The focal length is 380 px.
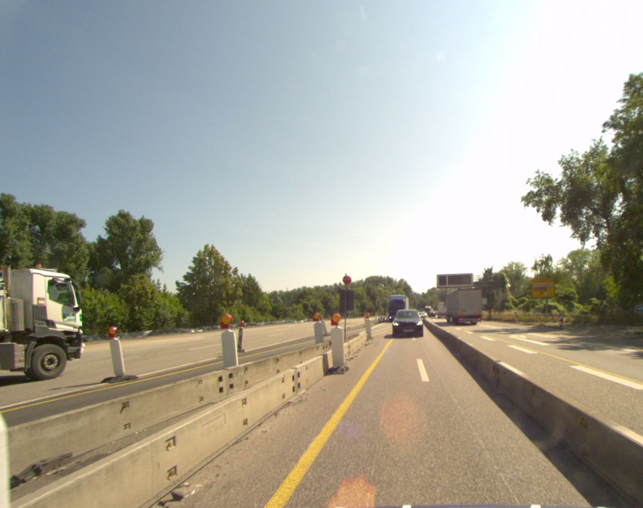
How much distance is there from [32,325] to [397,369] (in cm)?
1055

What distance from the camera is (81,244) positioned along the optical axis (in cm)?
7550

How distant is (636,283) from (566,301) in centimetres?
1498

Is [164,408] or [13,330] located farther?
[13,330]

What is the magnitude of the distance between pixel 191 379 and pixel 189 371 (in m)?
2.17

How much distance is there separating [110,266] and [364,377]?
294 feet

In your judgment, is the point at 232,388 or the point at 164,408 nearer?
the point at 164,408

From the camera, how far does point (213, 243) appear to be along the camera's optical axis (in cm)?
6055

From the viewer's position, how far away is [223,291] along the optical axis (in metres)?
58.3

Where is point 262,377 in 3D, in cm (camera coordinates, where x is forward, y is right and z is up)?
(876, -127, -278)

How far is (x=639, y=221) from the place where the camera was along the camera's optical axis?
25.7 metres

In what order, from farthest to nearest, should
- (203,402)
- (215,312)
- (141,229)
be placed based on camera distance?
1. (141,229)
2. (215,312)
3. (203,402)

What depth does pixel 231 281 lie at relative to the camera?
5831cm

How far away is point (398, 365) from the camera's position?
1102 cm

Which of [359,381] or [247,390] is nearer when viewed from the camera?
[247,390]

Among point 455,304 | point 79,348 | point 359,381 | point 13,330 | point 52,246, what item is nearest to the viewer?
point 359,381

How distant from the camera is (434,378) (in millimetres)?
8582

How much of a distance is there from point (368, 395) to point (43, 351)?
10.5 metres

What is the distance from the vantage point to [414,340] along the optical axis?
20465 mm

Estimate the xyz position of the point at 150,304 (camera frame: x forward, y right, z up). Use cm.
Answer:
(4698, -1812, -598)

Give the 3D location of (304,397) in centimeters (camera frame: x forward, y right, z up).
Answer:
(740, -30, -281)

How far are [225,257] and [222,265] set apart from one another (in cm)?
180

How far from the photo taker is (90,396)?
407 inches
